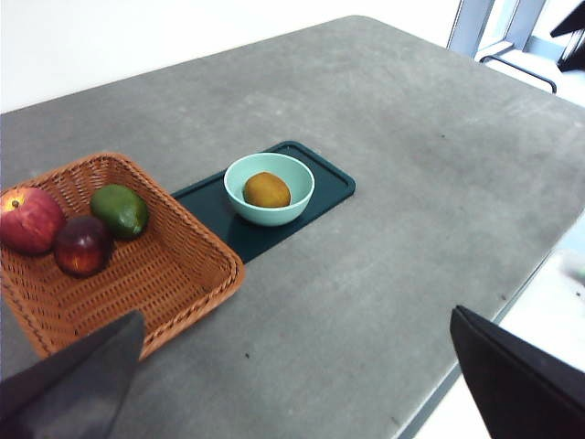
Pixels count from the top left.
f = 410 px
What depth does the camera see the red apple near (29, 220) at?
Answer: approx. 0.451 m
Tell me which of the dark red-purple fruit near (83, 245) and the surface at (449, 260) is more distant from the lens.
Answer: the surface at (449, 260)
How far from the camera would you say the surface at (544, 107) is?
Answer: approx. 0.889 m
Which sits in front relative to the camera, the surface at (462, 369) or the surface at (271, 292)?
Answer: the surface at (462, 369)
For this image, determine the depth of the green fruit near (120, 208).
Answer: approx. 0.489 m
